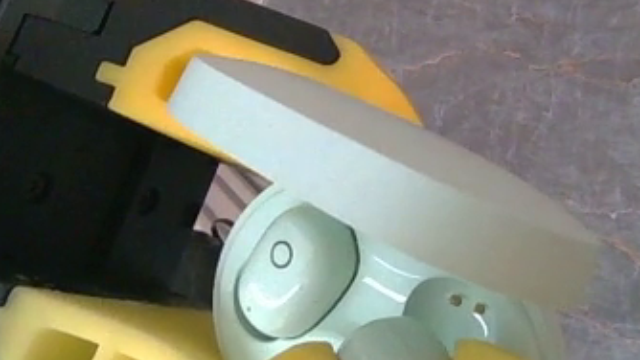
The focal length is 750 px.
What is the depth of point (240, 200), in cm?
64.5
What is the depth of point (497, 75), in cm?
50.0
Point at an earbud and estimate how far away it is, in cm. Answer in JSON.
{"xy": [301, 269], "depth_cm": 11.1}
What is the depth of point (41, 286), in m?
0.121
